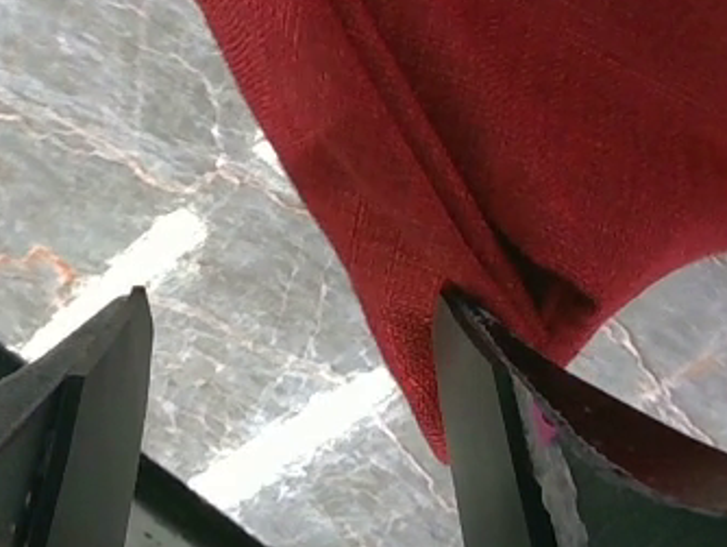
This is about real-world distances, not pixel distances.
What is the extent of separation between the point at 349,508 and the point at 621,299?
12.2cm

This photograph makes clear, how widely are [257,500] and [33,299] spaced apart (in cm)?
9.5

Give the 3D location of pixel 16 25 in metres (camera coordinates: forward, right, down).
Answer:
(0.184, -0.079, -0.056)

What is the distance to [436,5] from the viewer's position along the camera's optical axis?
161 mm

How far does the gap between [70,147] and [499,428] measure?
0.139 m

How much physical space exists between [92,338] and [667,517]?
84 mm

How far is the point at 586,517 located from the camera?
0.077 metres

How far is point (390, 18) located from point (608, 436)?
0.100 meters

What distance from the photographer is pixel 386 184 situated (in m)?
0.171

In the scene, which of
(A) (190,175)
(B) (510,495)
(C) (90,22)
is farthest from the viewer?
(A) (190,175)

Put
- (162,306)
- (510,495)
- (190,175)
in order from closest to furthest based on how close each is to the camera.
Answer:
1. (510,495)
2. (190,175)
3. (162,306)

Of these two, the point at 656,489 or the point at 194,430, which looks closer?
the point at 656,489

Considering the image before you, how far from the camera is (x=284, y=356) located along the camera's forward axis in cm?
23.4

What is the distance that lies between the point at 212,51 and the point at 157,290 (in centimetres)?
7.4

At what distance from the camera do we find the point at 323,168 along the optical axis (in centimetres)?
17.3

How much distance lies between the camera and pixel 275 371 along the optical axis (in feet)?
0.782

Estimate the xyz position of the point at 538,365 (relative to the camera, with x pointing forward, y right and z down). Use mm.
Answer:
(112, 22, 12)

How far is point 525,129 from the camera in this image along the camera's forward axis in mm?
171

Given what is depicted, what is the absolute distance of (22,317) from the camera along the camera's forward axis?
0.792 feet

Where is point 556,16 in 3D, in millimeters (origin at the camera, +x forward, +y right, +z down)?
(163, 37, -50)

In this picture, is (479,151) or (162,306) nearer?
(479,151)

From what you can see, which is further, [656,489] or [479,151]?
[479,151]

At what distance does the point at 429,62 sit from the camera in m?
0.165
